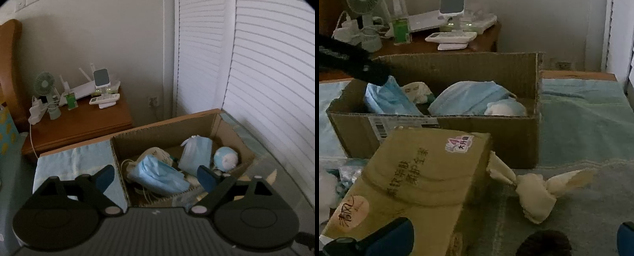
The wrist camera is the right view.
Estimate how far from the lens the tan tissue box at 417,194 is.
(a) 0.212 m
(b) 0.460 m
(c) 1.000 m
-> (a)
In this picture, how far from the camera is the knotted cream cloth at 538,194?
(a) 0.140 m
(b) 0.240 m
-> (b)
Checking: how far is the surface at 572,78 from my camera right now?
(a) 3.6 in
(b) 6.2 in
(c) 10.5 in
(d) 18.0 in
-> (d)
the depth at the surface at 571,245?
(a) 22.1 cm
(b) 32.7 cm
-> (a)
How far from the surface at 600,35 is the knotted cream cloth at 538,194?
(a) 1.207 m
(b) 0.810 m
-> (b)
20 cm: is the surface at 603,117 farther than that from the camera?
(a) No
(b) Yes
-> (b)
